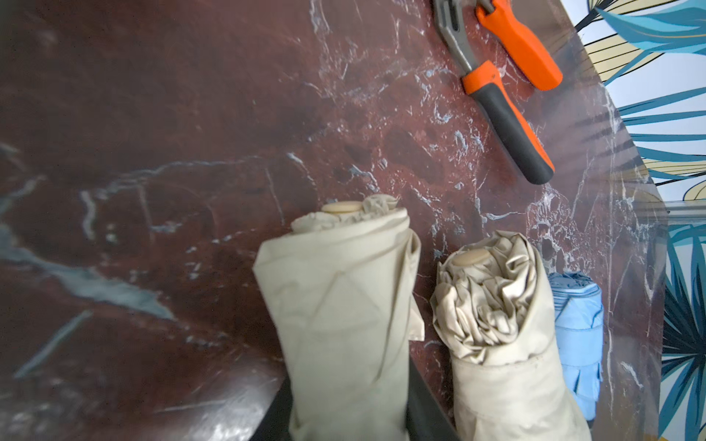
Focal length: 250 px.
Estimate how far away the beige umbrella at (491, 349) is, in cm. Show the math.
Real span ≈ 5.5 cm
Endpoints: (451, 361), (554, 333)
Apparent span = √((554 - 451)² + (361 - 333)²) = 107 px
Distance = focal length · real span / apparent span = 250 · 5.5 / 107 = 12.9 cm
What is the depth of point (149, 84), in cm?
9.0
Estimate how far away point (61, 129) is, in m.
0.078
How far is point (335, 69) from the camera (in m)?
0.128
